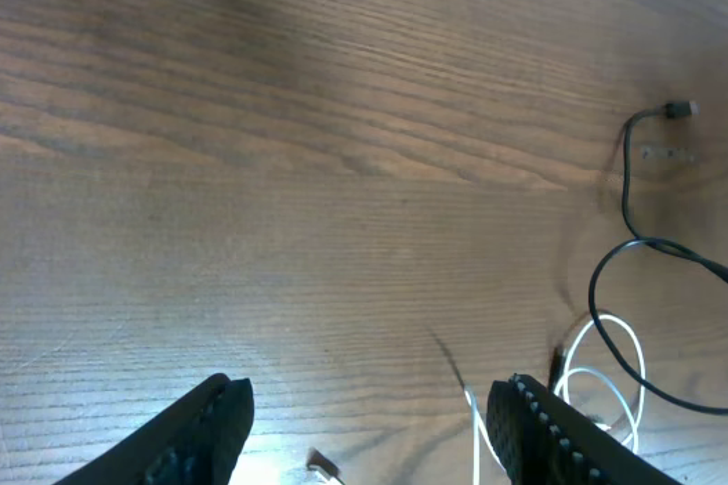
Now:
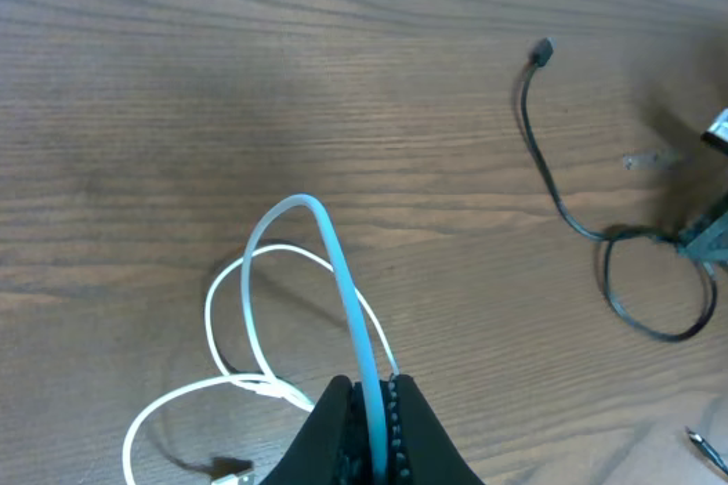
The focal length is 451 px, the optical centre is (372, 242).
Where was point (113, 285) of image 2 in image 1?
[115, 151]
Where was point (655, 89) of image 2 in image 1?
[690, 83]
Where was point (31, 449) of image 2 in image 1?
[5, 307]
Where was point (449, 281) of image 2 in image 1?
[456, 226]
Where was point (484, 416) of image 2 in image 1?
[456, 360]
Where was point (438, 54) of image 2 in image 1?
out of view
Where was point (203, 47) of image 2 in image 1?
out of view
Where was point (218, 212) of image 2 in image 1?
[241, 97]
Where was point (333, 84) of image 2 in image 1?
out of view
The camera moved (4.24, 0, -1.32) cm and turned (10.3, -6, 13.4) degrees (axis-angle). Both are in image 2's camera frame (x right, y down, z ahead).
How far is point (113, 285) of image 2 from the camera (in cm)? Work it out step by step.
Match in image 1: (115, 151)
Lens distortion: small
With the camera's turn undone = (115, 151) rotated by (-10.3, 6, -13.4) degrees = (172, 288)
Disparity in x = 172 - 113 = 59 px
Pixels from centre = 172 - 372 = -200 px
Depth = (focal length * move right - pixels from centre * move ahead) / disparity = (451 * 4.24 - (-200) * (-1.32)) / 59 = (1912.24 - 264) / 59 = 1648.24 / 59 = 27.9 cm
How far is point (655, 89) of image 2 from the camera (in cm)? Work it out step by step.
Match in image 1: (690, 83)
Lens distortion: small
With the camera's turn undone = (690, 83) rotated by (-10.3, 6, -13.4) degrees = (705, 86)
Disparity in x = 705 - 655 = 50 px
Pixels from centre = 705 - 372 = 333 px
Depth = (focal length * move right - pixels from centre * move ahead) / disparity = (451 * 4.24 - 333 * (-1.32)) / 50 = (1912.24 - (-439.56)) / 50 = 2351.8 / 50 = 47.0 cm
